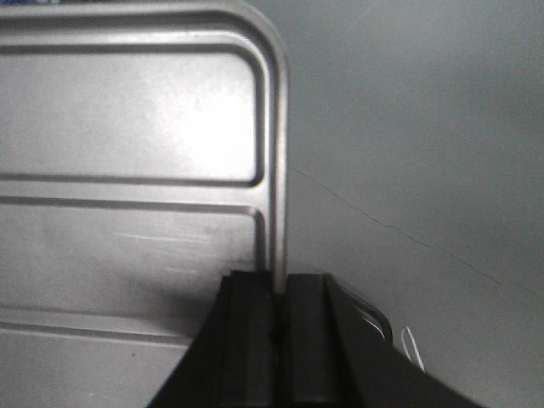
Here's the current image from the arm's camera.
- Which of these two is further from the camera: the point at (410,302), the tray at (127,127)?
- The more distant is the point at (410,302).
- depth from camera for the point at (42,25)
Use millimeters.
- I'd say 111 millimeters.
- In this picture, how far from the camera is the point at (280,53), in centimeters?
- Looks like 10.7 centimeters.
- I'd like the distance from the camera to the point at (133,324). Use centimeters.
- Its depth is about 13.5 centimeters.
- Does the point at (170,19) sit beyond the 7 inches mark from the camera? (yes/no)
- no
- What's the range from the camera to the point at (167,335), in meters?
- Depth: 0.135 meters.
